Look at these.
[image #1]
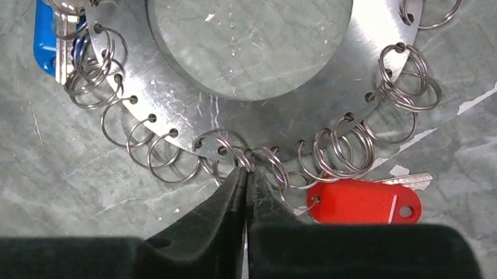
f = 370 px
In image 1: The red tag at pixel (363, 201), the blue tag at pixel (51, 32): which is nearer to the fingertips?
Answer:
The red tag.
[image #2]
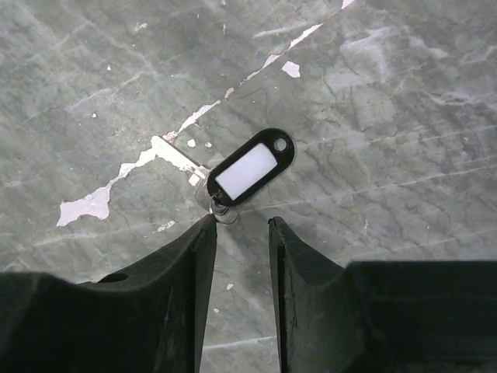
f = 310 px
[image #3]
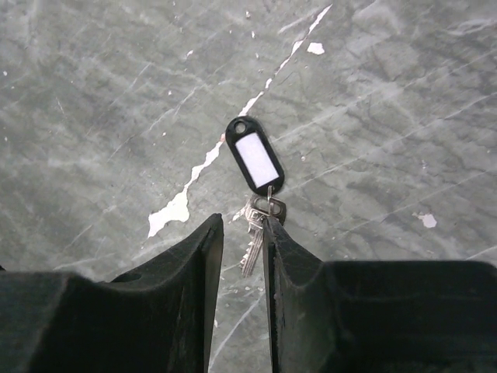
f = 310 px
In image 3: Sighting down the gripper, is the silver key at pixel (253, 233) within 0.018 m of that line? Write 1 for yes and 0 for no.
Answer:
0
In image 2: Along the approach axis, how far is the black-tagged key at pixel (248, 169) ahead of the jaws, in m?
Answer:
0.021 m.
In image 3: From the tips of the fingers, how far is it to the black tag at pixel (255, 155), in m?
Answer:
0.043 m.
